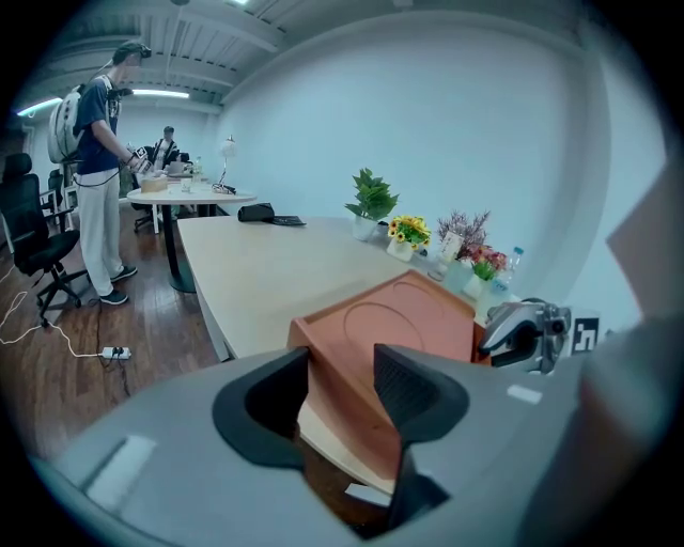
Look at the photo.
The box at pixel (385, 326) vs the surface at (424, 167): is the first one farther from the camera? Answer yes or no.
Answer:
no
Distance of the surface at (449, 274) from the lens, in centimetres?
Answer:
The distance between the lens and the surface at (449, 274) is 44.2 centimetres.
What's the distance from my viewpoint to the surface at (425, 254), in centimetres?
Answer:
The depth of the surface at (425, 254) is 77.8 centimetres.
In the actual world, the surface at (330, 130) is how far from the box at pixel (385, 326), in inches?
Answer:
The distance of the surface at (330, 130) from the box at pixel (385, 326) is about 65.6 inches.
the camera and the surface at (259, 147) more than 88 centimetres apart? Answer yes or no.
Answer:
yes
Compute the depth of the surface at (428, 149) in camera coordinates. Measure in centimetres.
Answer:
The estimated depth of the surface at (428, 149) from the camera is 81.4 centimetres.
